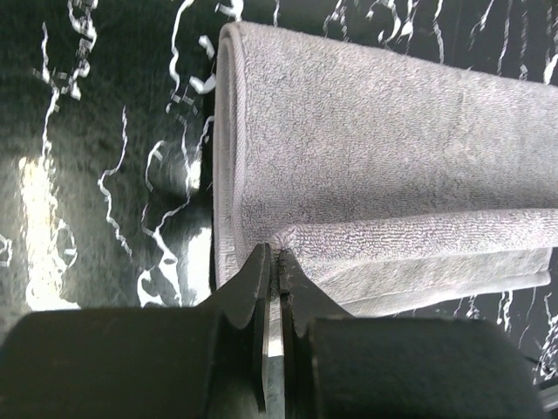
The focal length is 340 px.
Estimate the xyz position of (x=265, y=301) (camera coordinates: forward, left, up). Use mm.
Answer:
(86, 4, -22)

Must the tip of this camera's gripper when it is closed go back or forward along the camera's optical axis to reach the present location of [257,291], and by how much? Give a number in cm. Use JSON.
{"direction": "back", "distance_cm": 5.7}

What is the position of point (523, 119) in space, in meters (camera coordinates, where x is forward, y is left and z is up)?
(0.277, -0.201, 0.077)

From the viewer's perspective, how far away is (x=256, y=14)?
0.198m

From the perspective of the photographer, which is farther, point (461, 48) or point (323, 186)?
point (461, 48)

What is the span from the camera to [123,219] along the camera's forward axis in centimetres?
19.1

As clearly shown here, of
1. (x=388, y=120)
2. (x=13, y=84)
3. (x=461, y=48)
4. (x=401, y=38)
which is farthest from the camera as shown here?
(x=461, y=48)

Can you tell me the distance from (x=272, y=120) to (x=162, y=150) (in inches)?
2.57

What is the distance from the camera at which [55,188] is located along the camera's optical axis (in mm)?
175

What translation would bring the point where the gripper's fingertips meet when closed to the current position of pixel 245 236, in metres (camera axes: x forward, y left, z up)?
(0.028, 0.016, 0.007)

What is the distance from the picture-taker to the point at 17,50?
0.158m

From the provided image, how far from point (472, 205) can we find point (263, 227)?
176 mm

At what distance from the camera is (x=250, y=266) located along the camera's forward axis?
0.113 m

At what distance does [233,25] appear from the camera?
6.47 inches

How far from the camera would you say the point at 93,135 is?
6.98 inches

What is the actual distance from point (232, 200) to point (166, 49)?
0.090 metres

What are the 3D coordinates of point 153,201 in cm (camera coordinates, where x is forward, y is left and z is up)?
(19.6, 7.3, 0.7)

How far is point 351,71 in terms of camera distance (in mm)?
197

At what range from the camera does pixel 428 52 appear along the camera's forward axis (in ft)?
0.832

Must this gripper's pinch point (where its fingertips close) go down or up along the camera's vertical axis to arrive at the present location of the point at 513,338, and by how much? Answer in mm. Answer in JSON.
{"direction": "down", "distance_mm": 122}

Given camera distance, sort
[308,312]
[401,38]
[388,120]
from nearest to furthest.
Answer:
[308,312]
[388,120]
[401,38]

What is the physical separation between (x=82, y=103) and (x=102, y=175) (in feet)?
0.124

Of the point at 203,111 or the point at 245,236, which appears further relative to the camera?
the point at 203,111

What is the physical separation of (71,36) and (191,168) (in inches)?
3.41

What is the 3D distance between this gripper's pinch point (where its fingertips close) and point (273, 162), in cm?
5.8

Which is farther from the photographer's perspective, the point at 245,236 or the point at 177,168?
the point at 177,168

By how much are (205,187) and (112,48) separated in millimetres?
87
